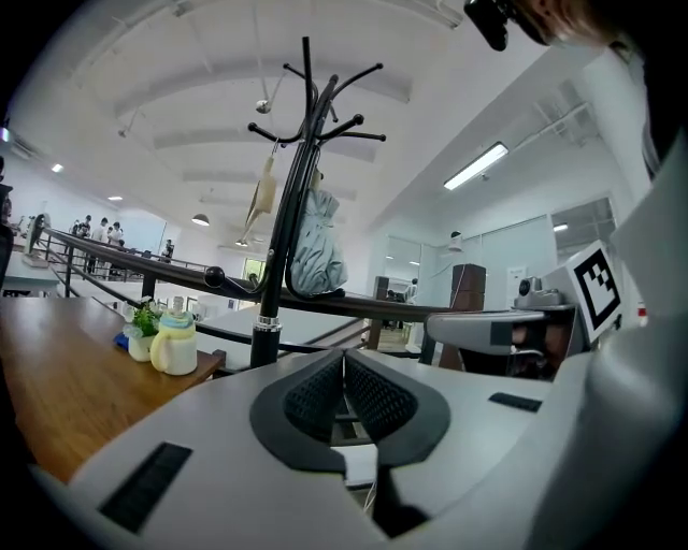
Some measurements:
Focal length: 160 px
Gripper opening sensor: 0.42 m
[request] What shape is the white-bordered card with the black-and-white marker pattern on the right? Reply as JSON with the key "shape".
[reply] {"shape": "square"}
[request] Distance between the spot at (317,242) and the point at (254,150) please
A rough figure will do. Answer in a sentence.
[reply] The Euclidean distance from the spot at (317,242) to the point at (254,150) measures 401 cm.
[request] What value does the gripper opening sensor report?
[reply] 0.42 m
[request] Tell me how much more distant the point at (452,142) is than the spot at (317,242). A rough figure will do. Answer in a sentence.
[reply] The point at (452,142) is farther from the camera than the spot at (317,242) by 60 cm.
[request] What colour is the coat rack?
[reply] Black
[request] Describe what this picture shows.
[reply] A wide-angle view of a bright indoor space with a gripper in the foreground, a coat rack holding a bag and a garment, a wooden table with a plant on it, and people in the background.
